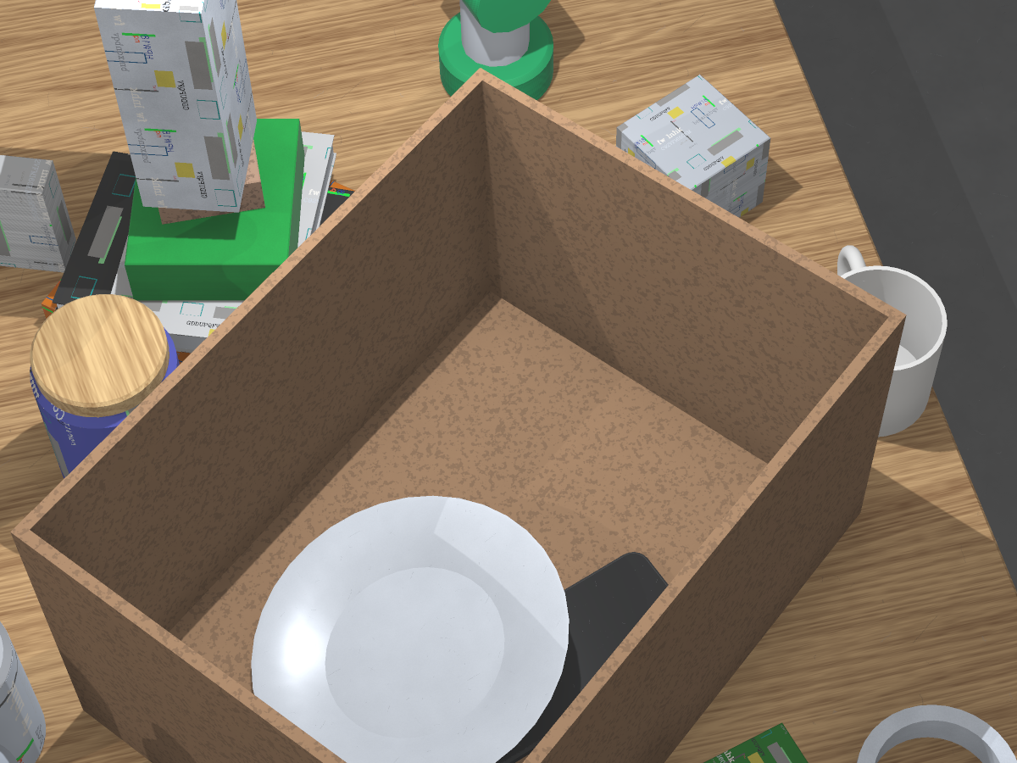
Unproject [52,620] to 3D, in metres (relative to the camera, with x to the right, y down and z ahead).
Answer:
(-0.255, 0.134, 1.255)

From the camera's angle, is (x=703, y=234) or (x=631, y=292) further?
(x=631, y=292)

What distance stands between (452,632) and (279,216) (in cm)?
29.3

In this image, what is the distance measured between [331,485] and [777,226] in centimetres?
36.4

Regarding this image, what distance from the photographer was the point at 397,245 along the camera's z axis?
1.365 m

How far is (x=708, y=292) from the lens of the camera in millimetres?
1347

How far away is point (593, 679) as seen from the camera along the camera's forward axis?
1126 mm

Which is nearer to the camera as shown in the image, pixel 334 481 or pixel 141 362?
pixel 141 362

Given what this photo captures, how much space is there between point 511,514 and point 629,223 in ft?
0.684

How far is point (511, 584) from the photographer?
1.359 metres

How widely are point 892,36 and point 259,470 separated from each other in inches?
65.54

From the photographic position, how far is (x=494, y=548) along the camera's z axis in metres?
1.372

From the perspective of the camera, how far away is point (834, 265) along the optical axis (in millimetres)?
1535

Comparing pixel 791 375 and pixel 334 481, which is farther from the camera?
pixel 334 481

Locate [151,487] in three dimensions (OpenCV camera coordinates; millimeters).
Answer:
(-201, 60, 1266)

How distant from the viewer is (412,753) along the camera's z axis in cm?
131.8

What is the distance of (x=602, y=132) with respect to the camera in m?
1.602

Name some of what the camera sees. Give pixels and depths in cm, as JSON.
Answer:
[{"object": "plate", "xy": [414, 634], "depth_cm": 136.4}]
